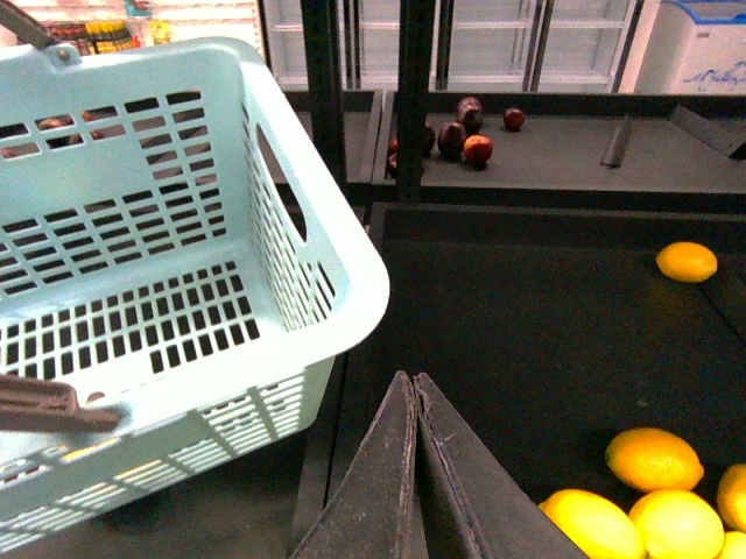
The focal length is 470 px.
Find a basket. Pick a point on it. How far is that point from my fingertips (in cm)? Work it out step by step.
Where the fingertips would meet: pixel (410, 389), depth ≈ 10.0 cm
Basket: pixel (164, 288), depth ≈ 43.7 cm
Forward = object depth - fingertip depth = 43.7 - 10.0 = 33.7 cm
Right of the fingertips ≈ -20.5 cm
Down from the fingertips ≈ -1.9 cm
Total distance = sqrt(forward^2 + right^2 + down^2) = sqrt(33.7^2 + (-20.5)^2 + (-1.9)^2) = 39.5 cm
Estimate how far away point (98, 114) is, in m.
0.358
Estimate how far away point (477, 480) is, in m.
0.068
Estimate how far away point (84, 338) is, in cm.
40.9
